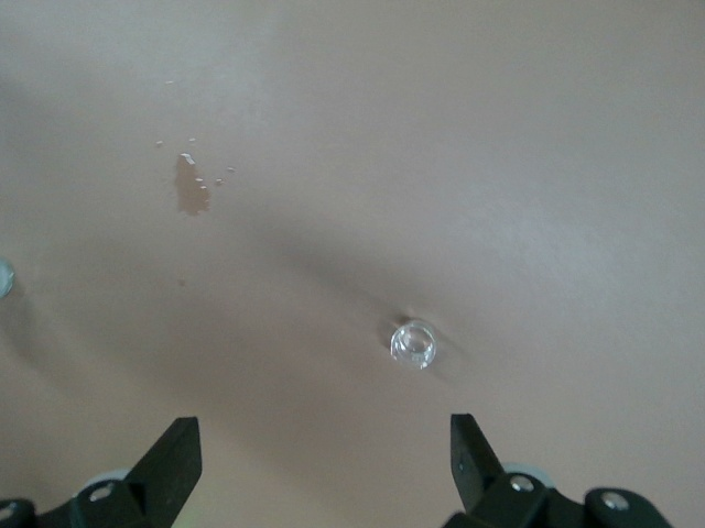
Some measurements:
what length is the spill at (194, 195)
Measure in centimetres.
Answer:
About 8.8 cm.
